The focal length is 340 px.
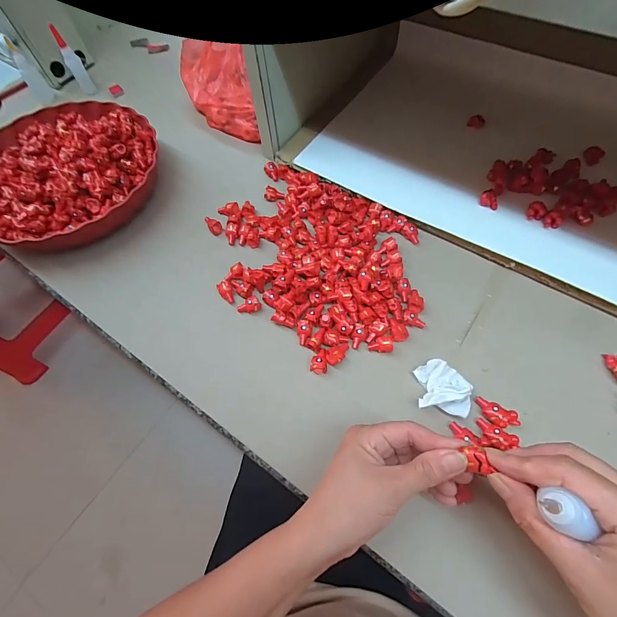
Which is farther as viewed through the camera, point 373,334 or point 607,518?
point 373,334

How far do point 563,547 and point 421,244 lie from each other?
0.300m

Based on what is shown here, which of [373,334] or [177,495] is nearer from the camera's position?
[373,334]

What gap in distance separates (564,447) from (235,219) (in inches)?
15.25

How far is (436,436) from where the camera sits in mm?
251

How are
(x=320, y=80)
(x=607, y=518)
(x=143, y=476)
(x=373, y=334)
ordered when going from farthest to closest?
(x=143, y=476) > (x=320, y=80) > (x=373, y=334) > (x=607, y=518)

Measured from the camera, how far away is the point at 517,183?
0.408 m

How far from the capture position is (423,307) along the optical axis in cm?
36.2

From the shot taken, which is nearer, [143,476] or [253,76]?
[253,76]

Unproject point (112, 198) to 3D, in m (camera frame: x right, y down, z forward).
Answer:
(-0.244, -0.137, 0.429)

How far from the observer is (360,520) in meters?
0.231

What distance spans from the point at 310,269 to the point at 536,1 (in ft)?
0.852

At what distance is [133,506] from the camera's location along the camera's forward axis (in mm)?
855

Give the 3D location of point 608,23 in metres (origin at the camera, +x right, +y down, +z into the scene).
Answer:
(0.176, -0.168, 0.203)

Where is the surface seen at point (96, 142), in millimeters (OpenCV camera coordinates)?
(-271, -212, 441)

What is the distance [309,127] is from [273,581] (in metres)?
0.527

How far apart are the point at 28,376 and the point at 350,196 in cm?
122.2

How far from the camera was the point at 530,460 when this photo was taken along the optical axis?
0.211m

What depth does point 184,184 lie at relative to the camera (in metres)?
0.536

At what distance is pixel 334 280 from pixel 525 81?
1.432 ft

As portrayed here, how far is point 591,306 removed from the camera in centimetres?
35.4

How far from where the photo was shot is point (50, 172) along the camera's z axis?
417 mm

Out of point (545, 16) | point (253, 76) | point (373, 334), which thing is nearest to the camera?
point (545, 16)
